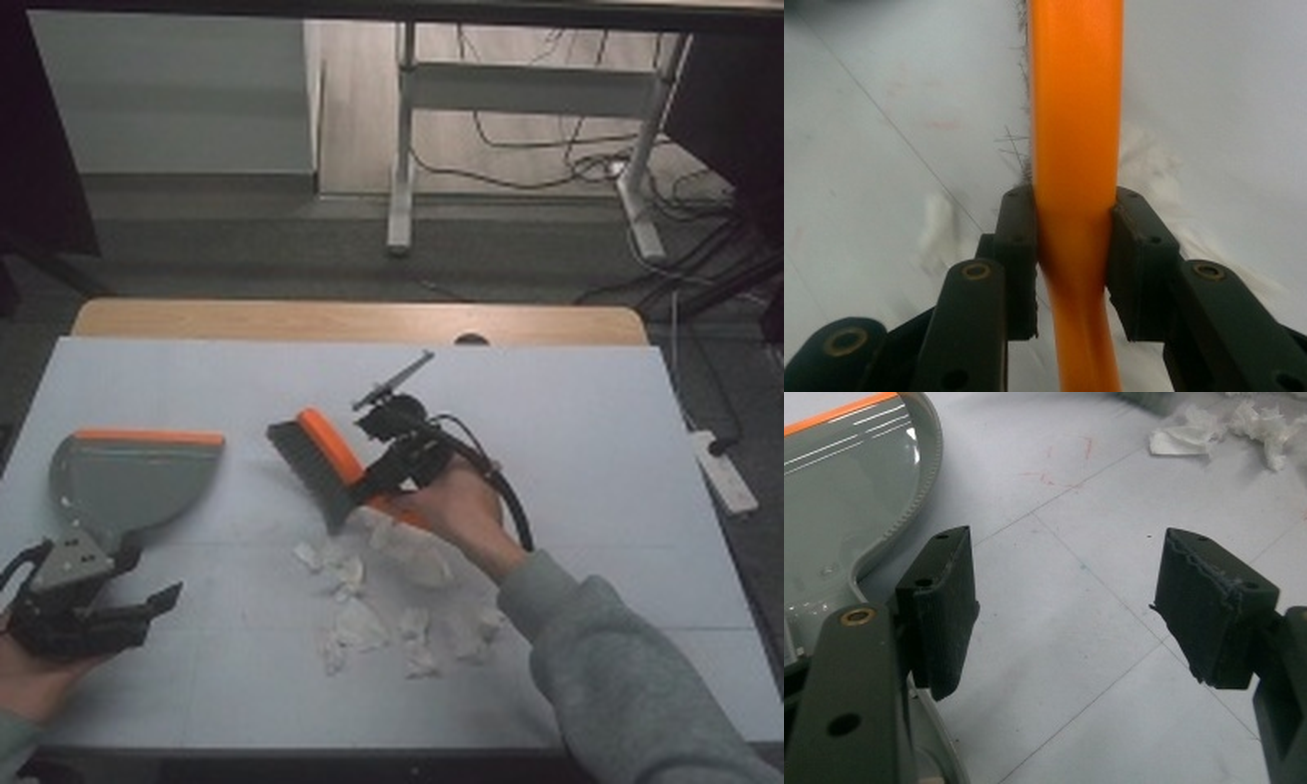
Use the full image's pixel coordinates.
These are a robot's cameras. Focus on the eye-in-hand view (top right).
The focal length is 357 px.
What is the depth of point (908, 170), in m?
0.179
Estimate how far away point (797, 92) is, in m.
0.207
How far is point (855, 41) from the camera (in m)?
0.201
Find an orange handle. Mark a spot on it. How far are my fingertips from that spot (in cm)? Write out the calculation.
Where the fingertips would meet: at (1066, 216), depth: about 11.2 cm
Orange handle: at (1077, 123), depth: about 8.6 cm
Forward = object depth - fingertip depth = 8.6 - 11.2 = -2.6 cm
Right of the fingertips: about 0.1 cm
Down from the fingertips: about -2.4 cm
Total distance = sqrt(forward^2 + right^2 + down^2) = sqrt((-2.6)^2 + 0.1^2 + (-2.4)^2) = 3.5 cm
